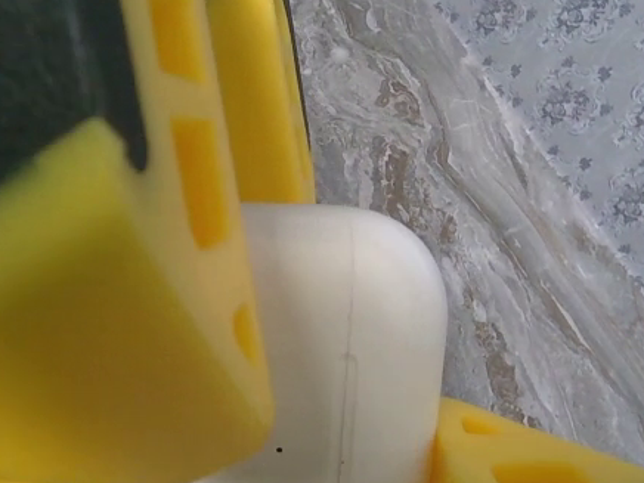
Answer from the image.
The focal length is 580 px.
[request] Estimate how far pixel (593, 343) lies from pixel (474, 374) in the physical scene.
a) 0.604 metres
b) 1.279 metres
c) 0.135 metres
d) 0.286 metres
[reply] c) 0.135 metres
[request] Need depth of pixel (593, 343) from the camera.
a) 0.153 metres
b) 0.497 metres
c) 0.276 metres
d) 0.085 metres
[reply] b) 0.497 metres
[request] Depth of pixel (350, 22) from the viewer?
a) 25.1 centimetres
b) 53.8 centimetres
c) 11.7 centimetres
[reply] b) 53.8 centimetres
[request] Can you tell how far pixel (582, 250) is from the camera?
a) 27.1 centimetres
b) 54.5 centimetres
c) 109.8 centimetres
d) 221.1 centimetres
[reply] b) 54.5 centimetres
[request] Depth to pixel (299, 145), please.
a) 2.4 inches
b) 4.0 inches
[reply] b) 4.0 inches
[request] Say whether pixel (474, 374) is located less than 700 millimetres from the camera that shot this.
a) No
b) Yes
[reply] b) Yes
